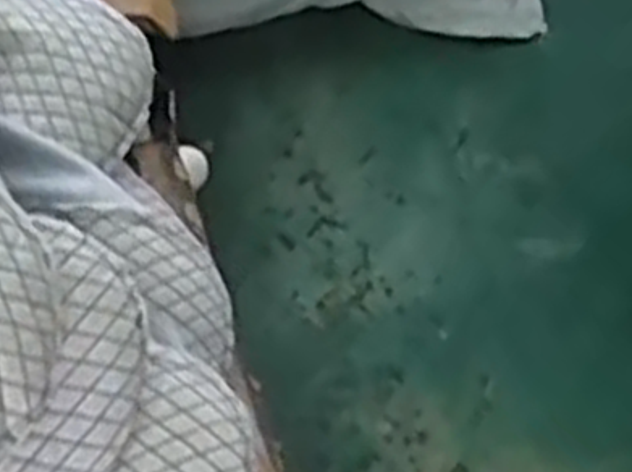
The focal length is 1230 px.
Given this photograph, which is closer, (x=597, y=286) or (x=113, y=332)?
(x=113, y=332)

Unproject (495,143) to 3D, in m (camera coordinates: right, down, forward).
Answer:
(0.236, -0.122, 1.606)

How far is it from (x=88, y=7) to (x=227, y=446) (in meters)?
0.318

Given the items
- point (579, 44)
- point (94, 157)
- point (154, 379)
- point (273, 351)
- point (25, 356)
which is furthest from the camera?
point (579, 44)

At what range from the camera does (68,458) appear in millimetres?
598

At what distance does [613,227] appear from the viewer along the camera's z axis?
1.545 metres

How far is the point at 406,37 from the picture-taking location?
1.662 m

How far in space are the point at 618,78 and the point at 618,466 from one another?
51.4 centimetres

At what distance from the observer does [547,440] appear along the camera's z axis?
147.4 centimetres

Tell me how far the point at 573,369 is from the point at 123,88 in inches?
34.97

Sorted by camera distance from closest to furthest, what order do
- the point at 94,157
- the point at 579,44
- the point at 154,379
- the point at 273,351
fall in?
the point at 154,379, the point at 94,157, the point at 273,351, the point at 579,44

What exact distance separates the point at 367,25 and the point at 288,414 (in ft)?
1.766

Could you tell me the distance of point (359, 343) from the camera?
1510mm

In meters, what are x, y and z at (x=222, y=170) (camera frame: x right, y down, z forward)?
(-0.121, -0.085, 1.576)

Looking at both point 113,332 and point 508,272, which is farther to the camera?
point 508,272

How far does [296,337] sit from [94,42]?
0.791 m

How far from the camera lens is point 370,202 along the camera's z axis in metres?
1.575

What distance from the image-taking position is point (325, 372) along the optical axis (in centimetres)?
149.5

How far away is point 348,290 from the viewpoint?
1.531 meters

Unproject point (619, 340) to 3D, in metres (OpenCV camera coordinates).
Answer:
(0.367, 0.125, 1.496)

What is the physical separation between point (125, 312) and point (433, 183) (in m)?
0.995

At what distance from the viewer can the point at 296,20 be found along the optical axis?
5.308 feet

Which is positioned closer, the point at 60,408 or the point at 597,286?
the point at 60,408
